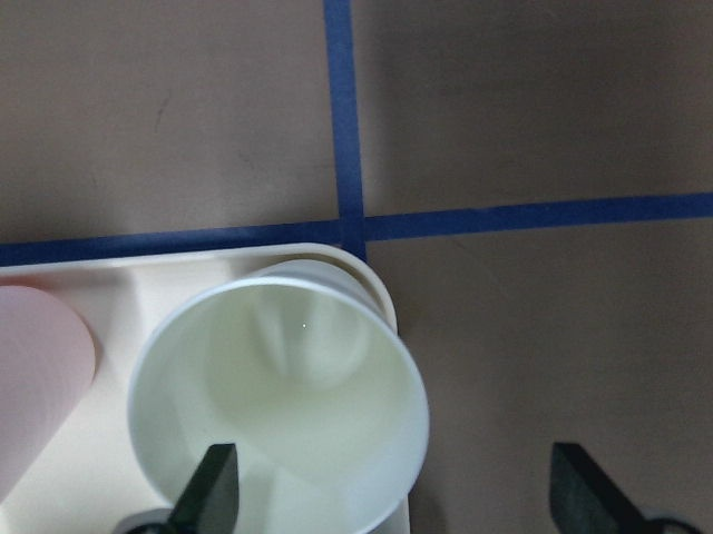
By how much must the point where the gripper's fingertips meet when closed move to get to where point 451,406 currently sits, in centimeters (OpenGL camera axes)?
(2.7, -0.1, -5.9)

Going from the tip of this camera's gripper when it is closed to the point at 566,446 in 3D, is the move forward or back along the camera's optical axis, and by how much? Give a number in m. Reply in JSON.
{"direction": "back", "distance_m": 0.020}

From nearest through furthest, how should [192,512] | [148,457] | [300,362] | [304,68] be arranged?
[192,512] < [148,457] < [304,68] < [300,362]

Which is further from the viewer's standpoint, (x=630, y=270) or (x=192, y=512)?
(x=630, y=270)

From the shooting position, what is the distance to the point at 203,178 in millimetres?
198

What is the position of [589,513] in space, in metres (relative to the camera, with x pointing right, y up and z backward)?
(0.055, -0.059, -0.122)

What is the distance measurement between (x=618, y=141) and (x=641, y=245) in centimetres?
4.3

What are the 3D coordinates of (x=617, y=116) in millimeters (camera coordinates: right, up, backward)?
(98, 58, -197)

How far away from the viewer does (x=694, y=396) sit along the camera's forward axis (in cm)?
22.1

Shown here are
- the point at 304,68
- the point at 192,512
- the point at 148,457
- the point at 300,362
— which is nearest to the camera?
the point at 192,512

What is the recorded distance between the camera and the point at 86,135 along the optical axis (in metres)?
0.194

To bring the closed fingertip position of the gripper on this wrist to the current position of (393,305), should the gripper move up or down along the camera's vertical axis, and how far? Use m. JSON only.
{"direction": "up", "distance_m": 0.043}

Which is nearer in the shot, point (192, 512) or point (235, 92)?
point (192, 512)

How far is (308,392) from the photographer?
21.3 centimetres

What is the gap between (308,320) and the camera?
0.689ft

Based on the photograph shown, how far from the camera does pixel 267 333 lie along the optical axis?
8.30 inches

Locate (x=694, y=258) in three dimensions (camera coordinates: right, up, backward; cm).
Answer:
(13.5, 0.3, -20.8)

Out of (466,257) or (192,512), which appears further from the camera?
(466,257)

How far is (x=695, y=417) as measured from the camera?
22.3 centimetres

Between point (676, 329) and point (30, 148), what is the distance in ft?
0.878

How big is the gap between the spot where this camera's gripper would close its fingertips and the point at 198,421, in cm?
6.4

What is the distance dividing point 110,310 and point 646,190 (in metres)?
0.219

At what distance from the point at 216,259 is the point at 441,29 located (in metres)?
0.122

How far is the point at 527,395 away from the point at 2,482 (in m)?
0.188

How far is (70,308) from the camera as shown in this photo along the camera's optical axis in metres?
0.204

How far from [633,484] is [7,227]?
0.285 metres

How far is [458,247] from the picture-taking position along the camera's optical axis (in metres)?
0.206
